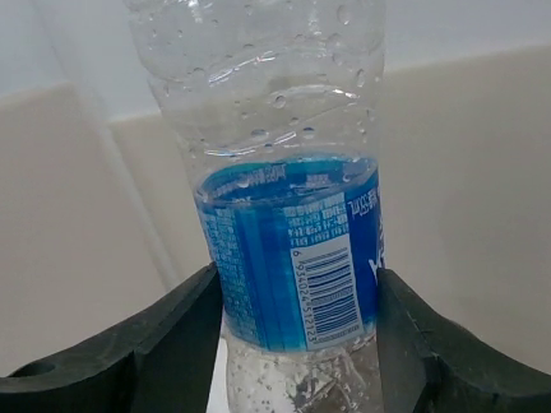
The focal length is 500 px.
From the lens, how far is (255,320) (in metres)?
0.135

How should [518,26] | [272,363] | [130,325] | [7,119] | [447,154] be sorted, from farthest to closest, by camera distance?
[7,119], [447,154], [518,26], [272,363], [130,325]

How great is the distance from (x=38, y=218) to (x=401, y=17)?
25.31 inches

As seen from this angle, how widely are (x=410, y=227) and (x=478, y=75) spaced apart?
0.197 m

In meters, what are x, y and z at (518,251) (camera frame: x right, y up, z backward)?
(0.253, -0.047, -0.500)

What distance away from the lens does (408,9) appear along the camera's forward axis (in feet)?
1.556

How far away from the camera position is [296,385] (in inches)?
5.58

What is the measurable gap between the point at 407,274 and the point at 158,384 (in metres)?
0.561

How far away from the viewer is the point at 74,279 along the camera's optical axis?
2.883 feet

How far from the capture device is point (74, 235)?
87.5 cm

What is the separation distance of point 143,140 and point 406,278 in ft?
1.652

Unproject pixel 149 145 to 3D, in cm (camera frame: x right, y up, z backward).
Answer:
(-21.0, 10.1, -86.4)

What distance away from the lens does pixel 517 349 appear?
56.2 cm

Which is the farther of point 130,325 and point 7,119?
point 7,119

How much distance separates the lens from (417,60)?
1.601ft

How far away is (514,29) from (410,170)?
175 millimetres

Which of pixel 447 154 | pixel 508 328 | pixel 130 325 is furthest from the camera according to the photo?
pixel 508 328

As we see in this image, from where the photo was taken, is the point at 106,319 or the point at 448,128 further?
the point at 106,319

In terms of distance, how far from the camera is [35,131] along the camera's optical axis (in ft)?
2.685

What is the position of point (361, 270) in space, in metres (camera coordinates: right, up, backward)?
(0.023, -0.017, -0.129)

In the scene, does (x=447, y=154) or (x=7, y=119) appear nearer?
(x=447, y=154)

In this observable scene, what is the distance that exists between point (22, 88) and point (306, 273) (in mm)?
977

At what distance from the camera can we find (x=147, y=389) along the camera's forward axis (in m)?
0.085
